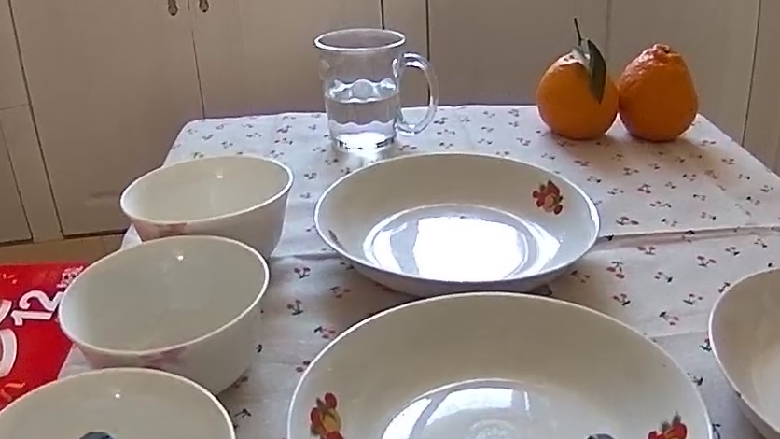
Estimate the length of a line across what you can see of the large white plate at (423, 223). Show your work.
Real size ≈ 18.1 cm
Opposite edges: (318, 230), (597, 216)
Size in the image = √((597 - 318)² + (230 - 216)²) = 279 px
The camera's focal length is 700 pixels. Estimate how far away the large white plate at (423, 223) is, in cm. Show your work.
Depth = focal length × real size / size in the image = 700 × 18.1 / 279 = 45.4 cm
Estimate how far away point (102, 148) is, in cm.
138.5
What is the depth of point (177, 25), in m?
1.260
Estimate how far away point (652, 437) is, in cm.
28.4
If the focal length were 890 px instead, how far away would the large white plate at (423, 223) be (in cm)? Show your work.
Depth = focal length × real size / size in the image = 890 × 18.1 / 279 = 57.7 cm
